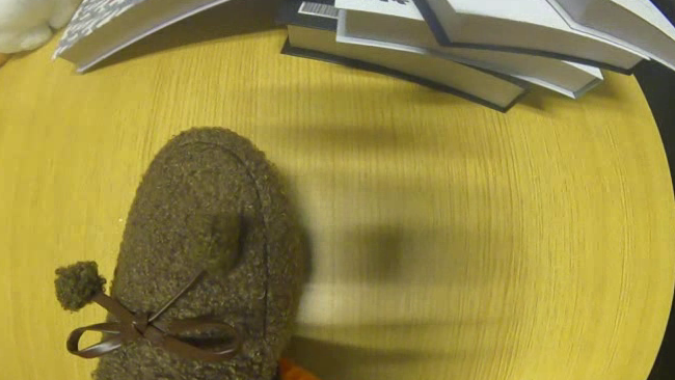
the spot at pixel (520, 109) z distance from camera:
0.201 meters
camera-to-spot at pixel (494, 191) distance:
0.192 meters
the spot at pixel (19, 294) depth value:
0.179 meters
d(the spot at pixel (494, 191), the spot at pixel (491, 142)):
0.034 meters
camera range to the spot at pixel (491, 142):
0.197 meters
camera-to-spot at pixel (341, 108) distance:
0.203 meters
